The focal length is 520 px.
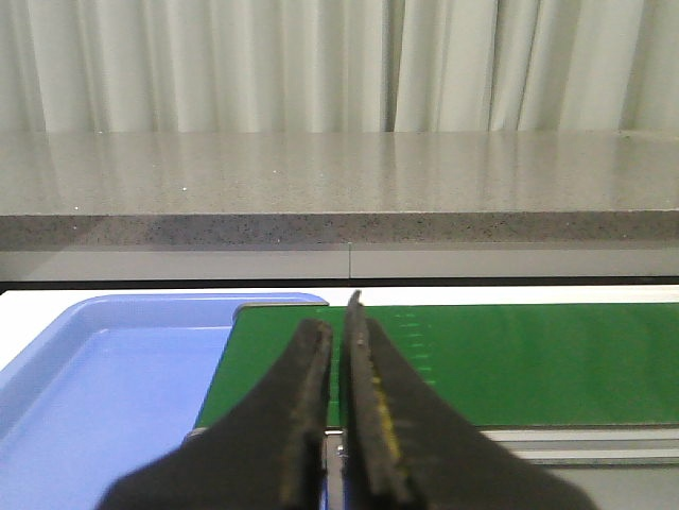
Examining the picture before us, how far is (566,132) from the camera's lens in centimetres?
110.4

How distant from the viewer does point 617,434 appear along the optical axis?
0.300 meters

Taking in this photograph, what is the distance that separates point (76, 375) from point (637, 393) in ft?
1.451

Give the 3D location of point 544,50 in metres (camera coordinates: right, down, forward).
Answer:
(0.425, -0.376, 1.091)

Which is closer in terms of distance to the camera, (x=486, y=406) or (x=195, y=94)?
(x=486, y=406)

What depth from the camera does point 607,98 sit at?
112.2 centimetres

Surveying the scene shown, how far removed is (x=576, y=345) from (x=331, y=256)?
309 millimetres

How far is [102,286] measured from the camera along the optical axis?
2.100ft

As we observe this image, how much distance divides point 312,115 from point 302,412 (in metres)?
1.099

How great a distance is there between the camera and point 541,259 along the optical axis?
62.2cm

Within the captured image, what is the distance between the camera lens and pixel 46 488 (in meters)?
0.347

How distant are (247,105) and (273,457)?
1115 mm

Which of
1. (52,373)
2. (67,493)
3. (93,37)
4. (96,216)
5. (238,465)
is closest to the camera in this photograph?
(238,465)

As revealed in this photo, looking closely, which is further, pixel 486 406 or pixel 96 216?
pixel 96 216

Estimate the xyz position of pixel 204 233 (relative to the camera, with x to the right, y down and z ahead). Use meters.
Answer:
(-0.160, 0.002, 0.612)

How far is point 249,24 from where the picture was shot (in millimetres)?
1071

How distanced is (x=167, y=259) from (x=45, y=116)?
2.323 ft

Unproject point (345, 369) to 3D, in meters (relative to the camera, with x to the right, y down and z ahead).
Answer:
(0.001, 0.027, 0.103)

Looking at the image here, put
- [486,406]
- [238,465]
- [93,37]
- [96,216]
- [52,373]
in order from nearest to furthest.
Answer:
1. [238,465]
2. [486,406]
3. [52,373]
4. [96,216]
5. [93,37]

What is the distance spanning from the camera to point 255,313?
430 millimetres

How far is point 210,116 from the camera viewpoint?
113.5 centimetres

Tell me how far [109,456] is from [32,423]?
0.266 feet

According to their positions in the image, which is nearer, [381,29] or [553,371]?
[553,371]
